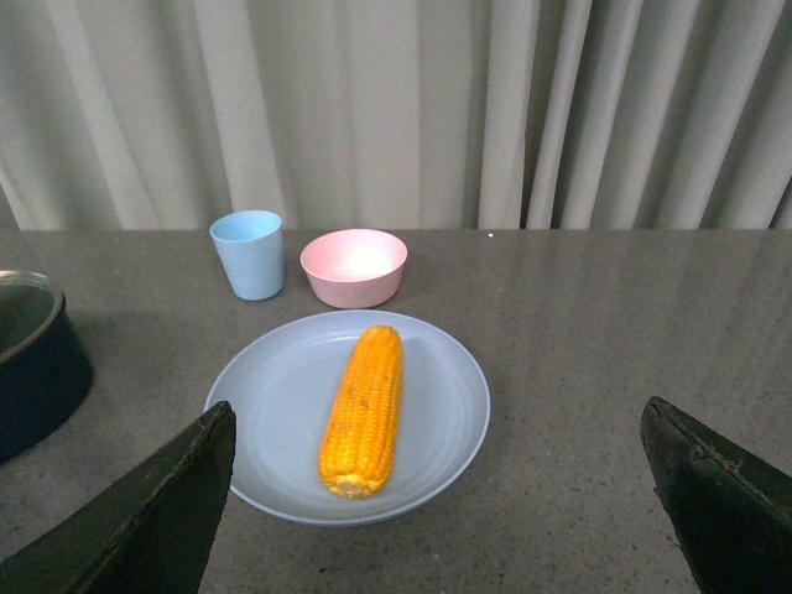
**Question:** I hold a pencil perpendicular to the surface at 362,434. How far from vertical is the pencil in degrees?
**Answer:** 15°

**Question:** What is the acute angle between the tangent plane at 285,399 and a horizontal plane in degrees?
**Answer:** 0°

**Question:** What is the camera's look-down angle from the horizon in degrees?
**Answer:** 33°

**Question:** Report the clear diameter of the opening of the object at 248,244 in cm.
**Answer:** 7.5 cm

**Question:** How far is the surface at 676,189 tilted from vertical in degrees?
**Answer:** 1°

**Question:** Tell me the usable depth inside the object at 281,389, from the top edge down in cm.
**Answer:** 2.2 cm

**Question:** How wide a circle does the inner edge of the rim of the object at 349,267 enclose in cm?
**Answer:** 11.1 cm

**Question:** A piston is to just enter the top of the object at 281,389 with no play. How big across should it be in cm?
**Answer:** 21.7 cm

